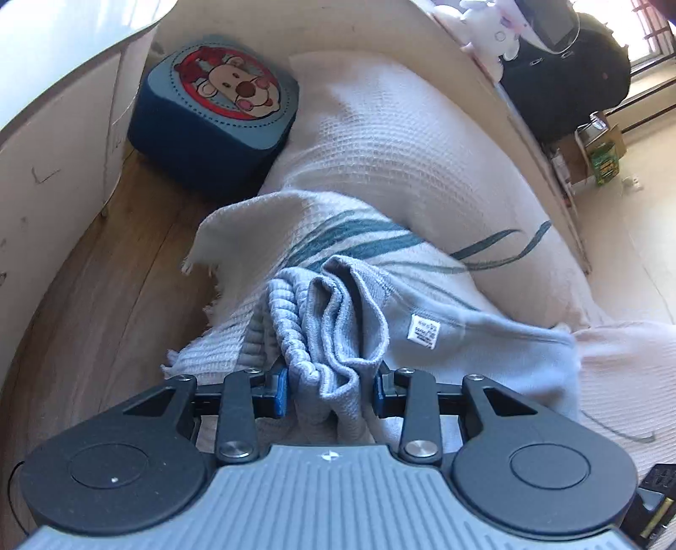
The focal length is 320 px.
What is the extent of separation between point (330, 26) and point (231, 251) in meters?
0.450

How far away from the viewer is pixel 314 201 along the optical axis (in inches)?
11.01

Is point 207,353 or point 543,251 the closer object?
point 207,353

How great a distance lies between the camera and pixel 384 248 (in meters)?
0.270

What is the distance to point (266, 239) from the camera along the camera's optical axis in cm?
30.9

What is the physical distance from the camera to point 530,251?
1.394 ft

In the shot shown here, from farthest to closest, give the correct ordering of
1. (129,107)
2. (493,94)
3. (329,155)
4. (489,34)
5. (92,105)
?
(493,94) > (489,34) > (329,155) > (129,107) > (92,105)

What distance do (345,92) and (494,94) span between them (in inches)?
13.08

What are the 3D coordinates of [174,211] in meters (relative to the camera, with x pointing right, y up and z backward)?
(-0.296, 0.136, -0.545)

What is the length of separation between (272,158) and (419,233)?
268mm

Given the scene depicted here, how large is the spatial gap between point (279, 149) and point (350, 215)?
0.272 meters

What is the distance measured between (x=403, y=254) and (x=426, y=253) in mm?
49

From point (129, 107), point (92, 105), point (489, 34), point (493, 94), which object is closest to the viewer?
point (92, 105)

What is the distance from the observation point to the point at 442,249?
1.172ft

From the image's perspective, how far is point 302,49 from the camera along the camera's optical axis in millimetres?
489

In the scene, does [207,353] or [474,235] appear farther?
[474,235]

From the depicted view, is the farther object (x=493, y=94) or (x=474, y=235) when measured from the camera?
(x=493, y=94)

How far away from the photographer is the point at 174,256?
0.527 m

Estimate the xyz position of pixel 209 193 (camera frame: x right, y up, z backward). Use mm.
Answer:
(-220, 164, -541)

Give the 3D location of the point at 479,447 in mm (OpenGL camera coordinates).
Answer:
(36, -40, -63)

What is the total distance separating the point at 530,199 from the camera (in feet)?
1.575

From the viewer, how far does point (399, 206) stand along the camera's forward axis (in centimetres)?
32.6

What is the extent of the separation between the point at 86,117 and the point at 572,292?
798mm
